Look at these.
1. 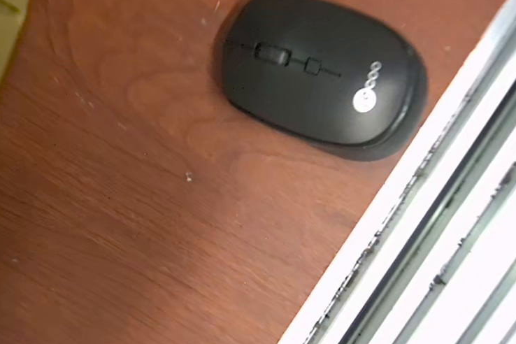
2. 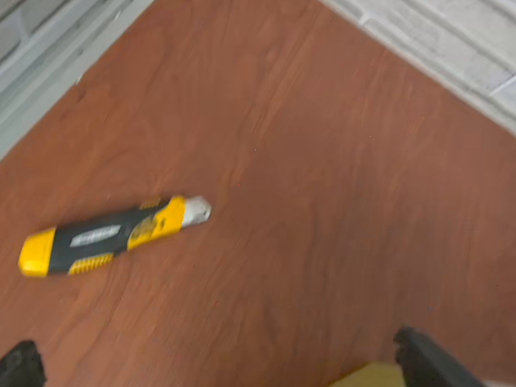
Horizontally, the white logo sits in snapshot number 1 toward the right.
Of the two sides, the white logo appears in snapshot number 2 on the left.
